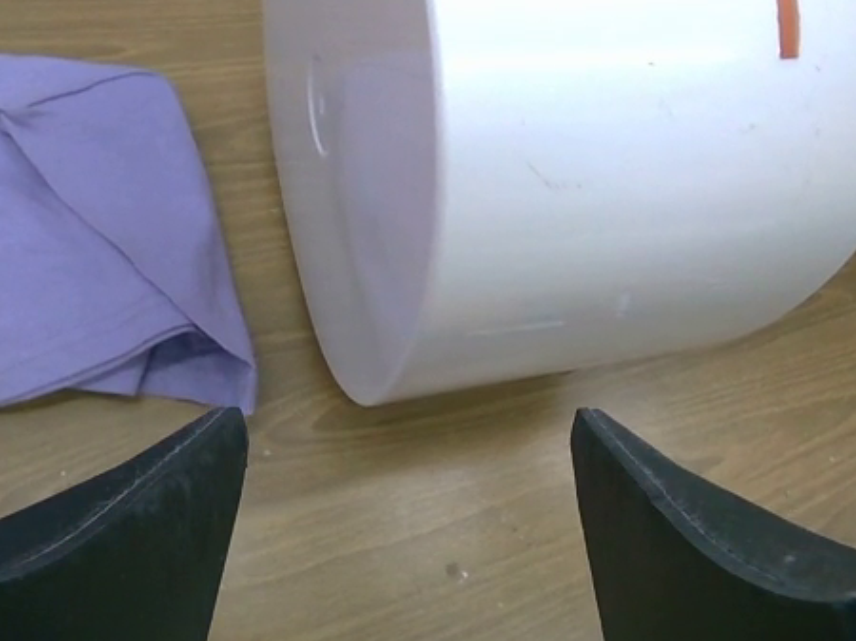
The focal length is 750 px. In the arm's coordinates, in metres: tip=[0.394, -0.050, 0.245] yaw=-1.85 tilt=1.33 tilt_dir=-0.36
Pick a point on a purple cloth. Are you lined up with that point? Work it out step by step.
Purple cloth: pixel (25, 248)
Going straight down, the gripper lands at: (289, 572)
Offset right in the picture ≈ -0.132 m
Offset up in the picture ≈ 0.129 m
Picture right, in the arm's axes = (cos(yaw), sin(yaw)) = (cos(-1.85), sin(-1.85)) = (-0.276, -0.961)
Picture up, in the arm's axes = (-sin(yaw), cos(yaw)) = (0.961, -0.276)
Move = offset right · picture right + offset up · picture up = -0.132 · (-0.276, -0.961) + 0.129 · (0.961, -0.276) = (0.160, 0.091) m
New position = tip + move = (0.394, -0.050) + (0.160, 0.091) = (0.554, 0.041) m
Distance to move = √(0.160² + 0.091²) = 0.184 m
Lined up (within 0.02 m)? 0.184 ≥ 0.02, so no
